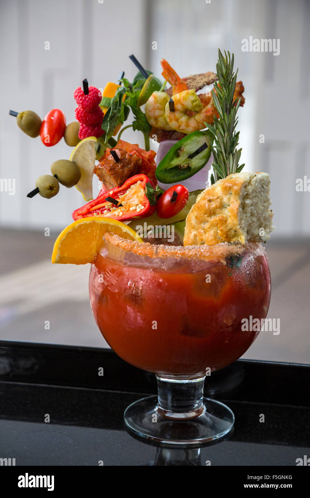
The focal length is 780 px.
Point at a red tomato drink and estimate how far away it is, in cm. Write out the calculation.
Location: (178, 303)
Endpoints: (90, 302), (268, 303)
Size in pixels = sqrt((268 - 90)^2 + (303 - 302)^2) = 178 px
Real size ≈ 13.0 cm
Distance = focal length * real size / size in pixels = 780 * 13.0 / 178 = 57.0 cm
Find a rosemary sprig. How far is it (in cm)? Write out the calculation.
Location: (225, 120)
Endpoints: (224, 177), (225, 52)
Size in pixels = sqrt((225 - 224)^2 + (177 - 52)^2) = 125 px
Real size ≈ 9.5 cm
Distance = focal length * real size / size in pixels = 780 * 9.5 / 125 = 59.3 cm
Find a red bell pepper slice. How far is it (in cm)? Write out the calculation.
Location: (123, 201)
Endpoints: (72, 216), (155, 191)
Size in pixels = sqrt((155 - 72)^2 + (216 - 191)^2) = 87 px
Real size ≈ 6.5 cm
Distance = focal length * real size / size in pixels = 780 * 6.5 / 87 = 58.3 cm
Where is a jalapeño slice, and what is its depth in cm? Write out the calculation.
Location: (185, 158)
Endpoints: (158, 181), (211, 134)
Size in pixels = sqrt((211 - 158)^2 + (181 - 134)^2) = 71 px
Real size ≈ 5.4 cm
Distance = focal length * real size / size in pixels = 780 * 5.4 / 71 = 59.3 cm
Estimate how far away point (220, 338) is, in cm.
57.5
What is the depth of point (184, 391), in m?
0.617
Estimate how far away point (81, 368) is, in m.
0.665
